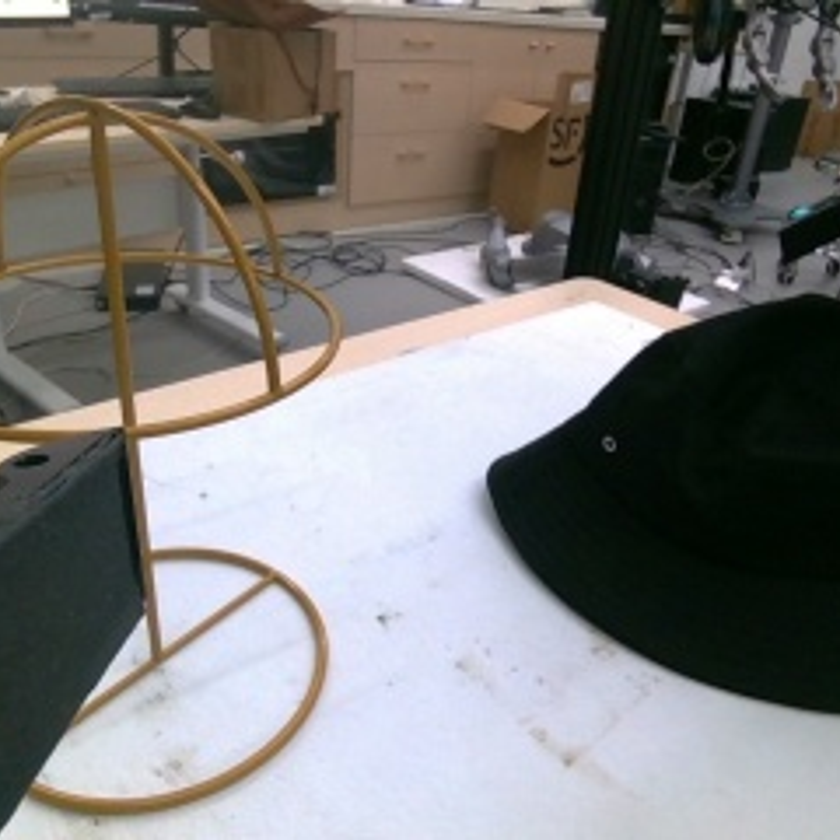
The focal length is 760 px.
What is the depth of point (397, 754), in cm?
33.7
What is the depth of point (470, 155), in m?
3.22
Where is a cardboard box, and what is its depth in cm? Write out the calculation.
Pixel: (271, 64)
Endpoints: (215, 73), (334, 73)
Size in pixels = 334 - 215 = 119 px
Real size ≈ 25.8 cm
Depth = focal length × real size / size in pixels = 760 × 25.8 / 119 = 164.8 cm
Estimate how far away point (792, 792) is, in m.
0.34
